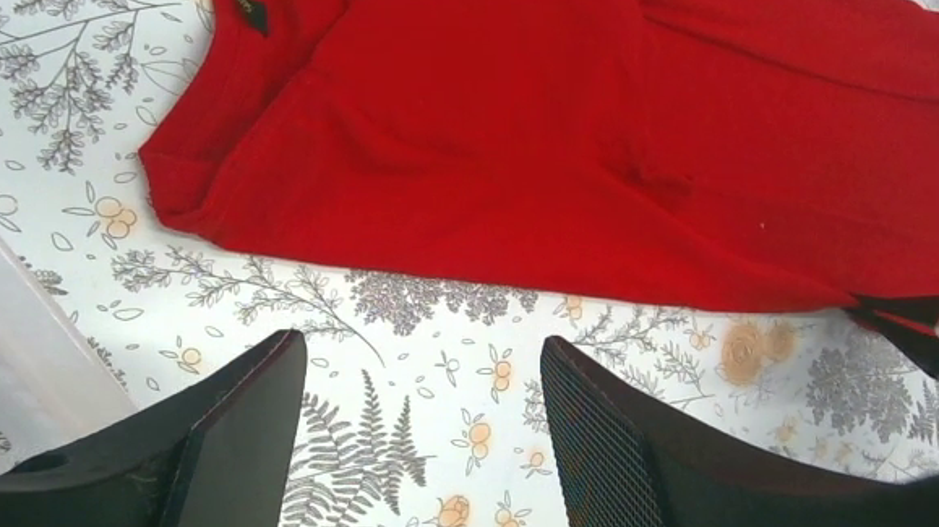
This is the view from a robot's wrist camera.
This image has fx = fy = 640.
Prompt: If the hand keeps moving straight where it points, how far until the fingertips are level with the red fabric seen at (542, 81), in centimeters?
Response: Roughly 22.1 centimeters.

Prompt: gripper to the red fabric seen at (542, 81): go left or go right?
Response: Right.

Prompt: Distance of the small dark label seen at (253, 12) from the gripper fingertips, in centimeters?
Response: Roughly 20.2 centimeters.

